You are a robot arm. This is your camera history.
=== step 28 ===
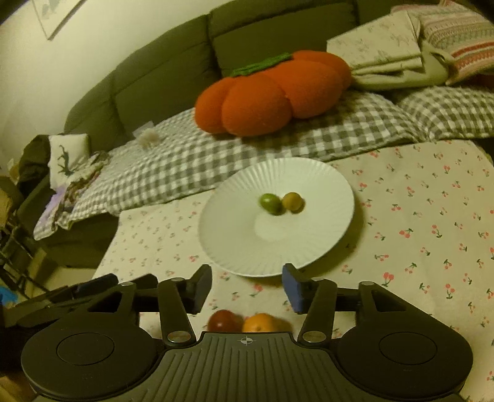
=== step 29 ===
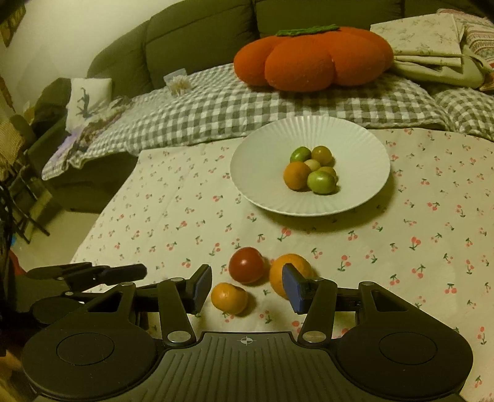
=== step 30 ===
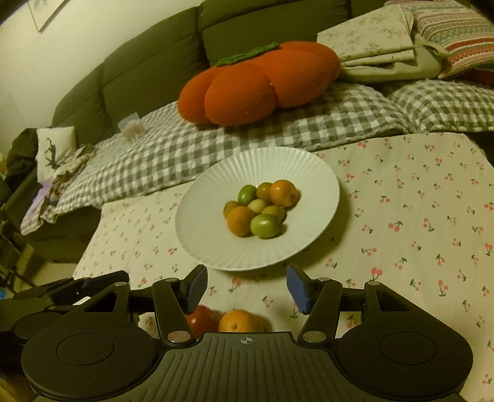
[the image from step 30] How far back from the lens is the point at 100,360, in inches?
1.6

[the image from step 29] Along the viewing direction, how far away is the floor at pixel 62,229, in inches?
43.2

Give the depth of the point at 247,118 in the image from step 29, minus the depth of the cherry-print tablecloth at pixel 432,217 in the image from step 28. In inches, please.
7.5

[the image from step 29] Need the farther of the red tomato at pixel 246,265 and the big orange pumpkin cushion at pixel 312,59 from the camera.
big orange pumpkin cushion

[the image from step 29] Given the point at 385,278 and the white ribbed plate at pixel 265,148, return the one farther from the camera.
white ribbed plate at pixel 265,148

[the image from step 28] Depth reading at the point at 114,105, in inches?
37.9

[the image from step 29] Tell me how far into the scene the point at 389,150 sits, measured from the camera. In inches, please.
11.9

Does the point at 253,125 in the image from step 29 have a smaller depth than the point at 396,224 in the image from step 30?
no

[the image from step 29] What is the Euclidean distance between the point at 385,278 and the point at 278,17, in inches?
36.6

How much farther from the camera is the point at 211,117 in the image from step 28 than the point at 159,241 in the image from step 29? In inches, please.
4.1

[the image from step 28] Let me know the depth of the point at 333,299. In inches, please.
3.1

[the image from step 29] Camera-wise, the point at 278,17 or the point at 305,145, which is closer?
point at 305,145

